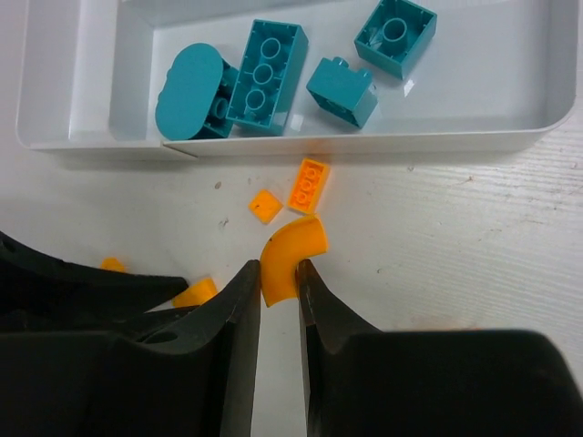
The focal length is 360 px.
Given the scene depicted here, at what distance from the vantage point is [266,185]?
0.241m

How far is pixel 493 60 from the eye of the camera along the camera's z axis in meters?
0.196

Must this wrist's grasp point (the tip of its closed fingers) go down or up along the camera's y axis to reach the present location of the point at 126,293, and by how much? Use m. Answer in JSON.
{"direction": "down", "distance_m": 0.025}

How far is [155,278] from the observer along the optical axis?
0.777 ft

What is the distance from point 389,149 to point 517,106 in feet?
0.232

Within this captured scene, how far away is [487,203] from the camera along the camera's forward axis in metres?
0.197

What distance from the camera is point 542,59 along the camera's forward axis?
18.8cm

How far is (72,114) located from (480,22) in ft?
1.010

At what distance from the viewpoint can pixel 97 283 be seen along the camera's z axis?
20.0 centimetres

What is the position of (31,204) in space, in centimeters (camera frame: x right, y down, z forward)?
(-23.3, -1.5, 31.6)

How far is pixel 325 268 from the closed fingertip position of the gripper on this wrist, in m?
0.081

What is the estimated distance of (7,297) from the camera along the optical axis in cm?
16.9

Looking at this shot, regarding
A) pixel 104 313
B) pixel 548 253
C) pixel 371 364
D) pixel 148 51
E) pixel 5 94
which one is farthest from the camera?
pixel 5 94

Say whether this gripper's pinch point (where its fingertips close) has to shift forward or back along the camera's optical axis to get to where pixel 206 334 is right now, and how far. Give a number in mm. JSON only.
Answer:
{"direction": "back", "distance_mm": 74}

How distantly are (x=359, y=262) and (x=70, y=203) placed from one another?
9.64 inches

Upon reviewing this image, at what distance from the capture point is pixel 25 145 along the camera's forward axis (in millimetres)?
261

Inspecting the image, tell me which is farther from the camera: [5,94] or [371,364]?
[5,94]

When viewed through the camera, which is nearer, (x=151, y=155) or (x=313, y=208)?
(x=313, y=208)

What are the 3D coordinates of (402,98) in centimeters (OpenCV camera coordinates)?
(6.4, -7.2, 21.2)

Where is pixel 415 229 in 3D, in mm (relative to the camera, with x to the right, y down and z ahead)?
(71, 5, 209)

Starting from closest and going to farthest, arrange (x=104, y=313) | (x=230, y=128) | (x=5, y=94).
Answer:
(x=104, y=313)
(x=230, y=128)
(x=5, y=94)

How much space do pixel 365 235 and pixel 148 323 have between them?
5.34 inches

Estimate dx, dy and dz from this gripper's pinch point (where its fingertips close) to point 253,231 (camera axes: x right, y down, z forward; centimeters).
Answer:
(-2.2, -1.2, 9.4)

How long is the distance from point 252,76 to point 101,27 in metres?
0.164

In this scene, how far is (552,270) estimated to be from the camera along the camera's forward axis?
0.609 feet

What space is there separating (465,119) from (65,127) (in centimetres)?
30.2

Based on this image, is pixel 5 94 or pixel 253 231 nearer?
pixel 253 231
